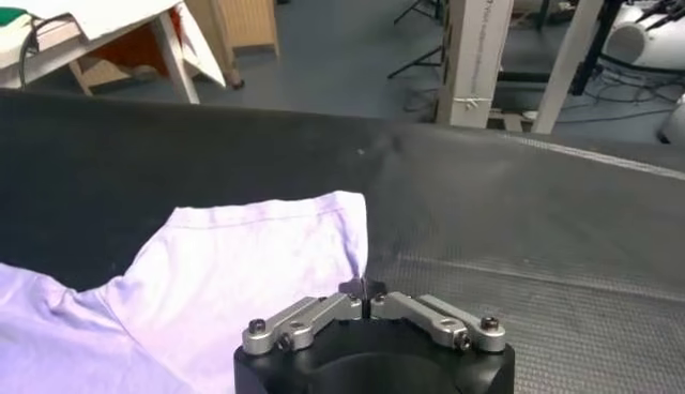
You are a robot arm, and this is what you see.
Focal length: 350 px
Q: What's the range from the camera to the surface at column 389, row 48? No need to be exact.
A: Estimated at 244 cm.
Q: Say whether the surface at column 244, row 267 sits closer to the lens than the surface at column 250, row 64 does.
A: Yes
Q: Which is at less depth: the surface at column 498, row 183 or the surface at column 259, row 43?
A: Looks like the surface at column 498, row 183.
Q: So how far away from us is the surface at column 429, row 227 in this picture? No need to be exact.
A: The surface at column 429, row 227 sits about 26 cm away.
